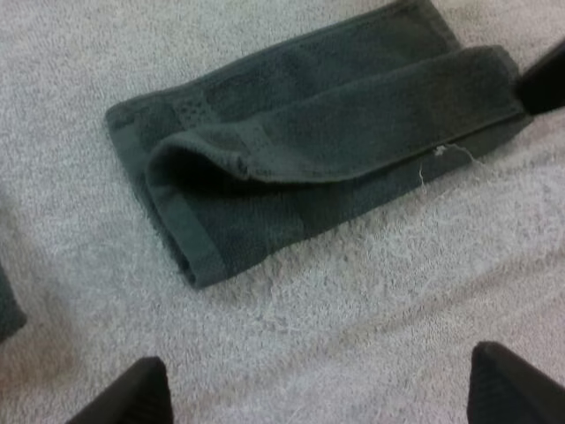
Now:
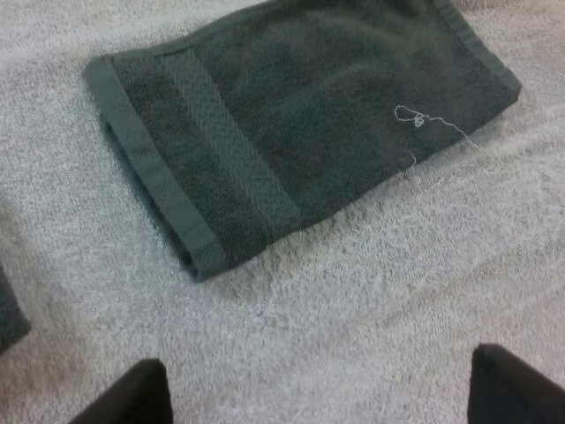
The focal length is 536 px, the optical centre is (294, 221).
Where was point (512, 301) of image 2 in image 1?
[511, 310]
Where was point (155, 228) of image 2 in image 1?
[155, 228]
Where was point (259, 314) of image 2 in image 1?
[259, 318]
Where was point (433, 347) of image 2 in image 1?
[430, 352]
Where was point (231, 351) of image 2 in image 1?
[229, 352]
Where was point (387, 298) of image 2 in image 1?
[388, 303]
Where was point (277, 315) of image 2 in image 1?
[276, 319]
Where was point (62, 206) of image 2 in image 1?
[61, 202]
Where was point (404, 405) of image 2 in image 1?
[400, 409]
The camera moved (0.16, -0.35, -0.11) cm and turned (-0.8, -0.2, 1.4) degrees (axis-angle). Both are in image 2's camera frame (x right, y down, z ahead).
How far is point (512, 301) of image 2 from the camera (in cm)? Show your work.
In image 1: (511, 310)
Lens distortion: small
Without the rotation = (511, 310) rotated by (0.8, 0.2, -1.4) degrees = (515, 297)
Disparity in y = 297 - 301 = -4 px, too small to triangulate
Depth ≈ 36.8 cm
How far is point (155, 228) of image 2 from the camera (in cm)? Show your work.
In image 1: (155, 228)
Lens distortion: small
Without the rotation = (155, 228) rotated by (0.8, 0.2, -1.4) degrees = (157, 224)
Disparity in y = 224 - 228 = -4 px, too small to triangulate
Depth ≈ 31.4 cm
